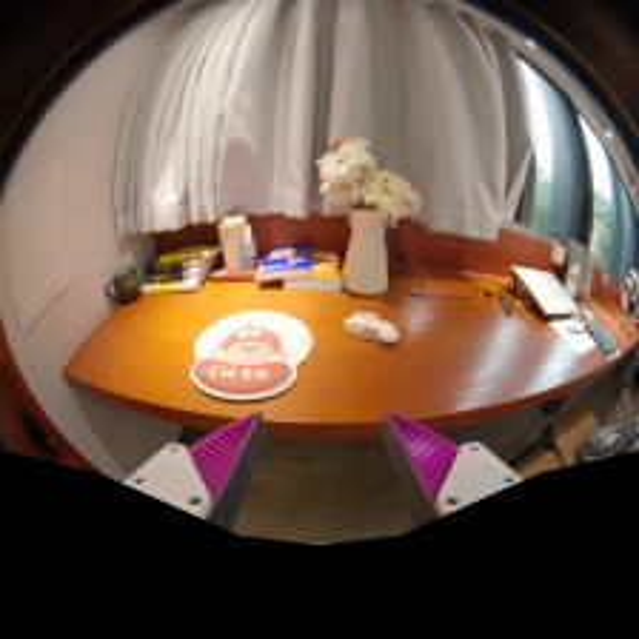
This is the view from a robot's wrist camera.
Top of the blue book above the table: 64 mm
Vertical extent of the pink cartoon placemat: 21 mm
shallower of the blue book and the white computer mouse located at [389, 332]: the white computer mouse
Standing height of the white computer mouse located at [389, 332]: 31 mm
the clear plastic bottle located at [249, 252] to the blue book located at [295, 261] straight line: 133 mm
